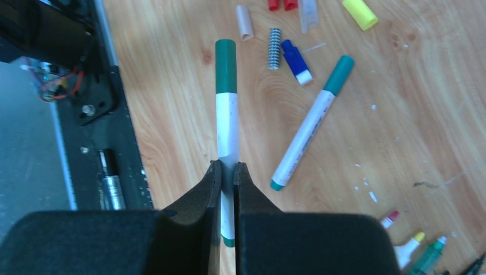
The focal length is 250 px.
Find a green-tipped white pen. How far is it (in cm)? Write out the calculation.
Pixel: (227, 90)
Edge pixels: (217, 143), (238, 142)
Span in the image = √((238 − 217)² + (143 − 142)²) = 21 px
Actual span ≈ 1.2 cm
Depth = focal length × actual span / span in the image = 250 × 1.2 / 21 = 14.3 cm
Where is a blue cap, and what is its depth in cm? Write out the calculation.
Pixel: (294, 59)
Edge pixels: (284, 40), (307, 82)
Span in the image = √((307 − 284)² + (82 − 40)²) = 48 px
Actual span ≈ 4.2 cm
Depth = focal length × actual span / span in the image = 250 × 4.2 / 48 = 21.9 cm
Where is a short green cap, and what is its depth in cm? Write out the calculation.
Pixel: (343, 68)
Edge pixels: (330, 91), (349, 57)
Span in the image = √((349 − 330)² + (91 − 57)²) = 39 px
Actual span ≈ 3.0 cm
Depth = focal length × actual span / span in the image = 250 × 3.0 / 39 = 19.2 cm
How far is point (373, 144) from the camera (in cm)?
19.2
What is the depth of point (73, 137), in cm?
32.0
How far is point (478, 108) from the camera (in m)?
0.168
